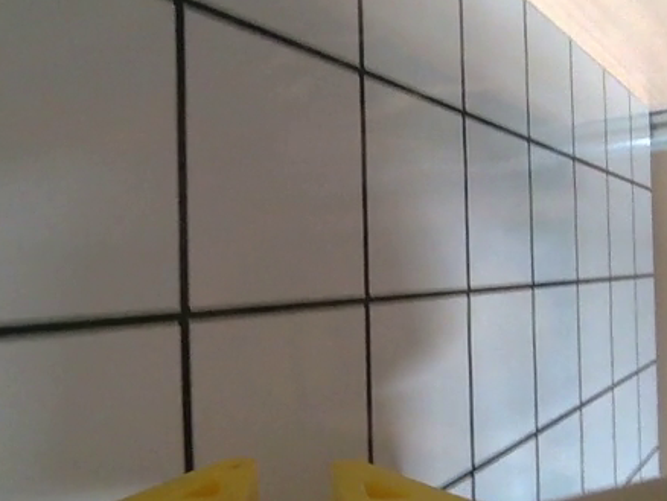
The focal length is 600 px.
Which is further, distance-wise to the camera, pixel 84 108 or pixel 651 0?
pixel 651 0

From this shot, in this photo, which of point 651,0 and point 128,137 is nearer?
point 128,137

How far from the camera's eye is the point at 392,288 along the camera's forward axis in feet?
0.921

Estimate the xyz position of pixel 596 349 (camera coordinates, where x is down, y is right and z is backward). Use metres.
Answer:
(0.086, 0.226, -0.537)

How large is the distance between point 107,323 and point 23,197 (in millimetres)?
41

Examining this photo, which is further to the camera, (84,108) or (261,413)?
(261,413)

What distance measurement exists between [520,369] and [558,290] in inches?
3.58

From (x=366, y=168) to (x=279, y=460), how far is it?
128 mm

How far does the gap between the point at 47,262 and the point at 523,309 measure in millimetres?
326

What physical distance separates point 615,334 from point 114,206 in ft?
1.798

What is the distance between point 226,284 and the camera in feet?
0.652

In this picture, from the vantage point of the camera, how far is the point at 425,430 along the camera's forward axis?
30.0 cm

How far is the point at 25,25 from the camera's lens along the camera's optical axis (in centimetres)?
14.7

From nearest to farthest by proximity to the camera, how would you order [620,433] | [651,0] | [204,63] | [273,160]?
1. [204,63]
2. [273,160]
3. [651,0]
4. [620,433]

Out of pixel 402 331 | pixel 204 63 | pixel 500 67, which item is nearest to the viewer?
pixel 204 63

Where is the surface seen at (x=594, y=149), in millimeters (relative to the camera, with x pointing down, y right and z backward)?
(-89, 230, -556)

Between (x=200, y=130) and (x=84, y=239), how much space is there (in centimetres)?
5.5

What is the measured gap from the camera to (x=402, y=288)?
28.8 centimetres

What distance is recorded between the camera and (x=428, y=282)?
1.008 feet

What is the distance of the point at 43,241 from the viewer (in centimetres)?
14.9

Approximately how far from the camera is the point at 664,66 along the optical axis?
1.948 ft

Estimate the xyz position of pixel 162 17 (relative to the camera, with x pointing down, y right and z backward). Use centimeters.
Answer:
(-7.1, -5.3, -18.2)

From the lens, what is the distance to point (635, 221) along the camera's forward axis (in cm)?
67.0
